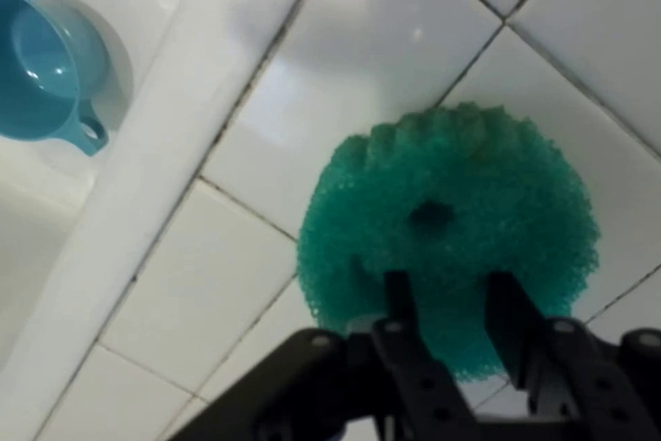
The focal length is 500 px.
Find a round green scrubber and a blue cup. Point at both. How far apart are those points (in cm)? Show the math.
Round green scrubber: pixel (449, 201), depth ≈ 14.9 cm
Blue cup: pixel (18, 53), depth ≈ 36.0 cm
Offset across the image ≈ 29.8 cm
Depth offset = 36.0 − 14.9 = 21.1 cm
Straight-line distance = √(offset across the image² + depth offset²) = √(29.8² + 21.1²) = 36.5 cm
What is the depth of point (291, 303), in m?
0.225
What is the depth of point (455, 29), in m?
0.166
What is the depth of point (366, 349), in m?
0.126
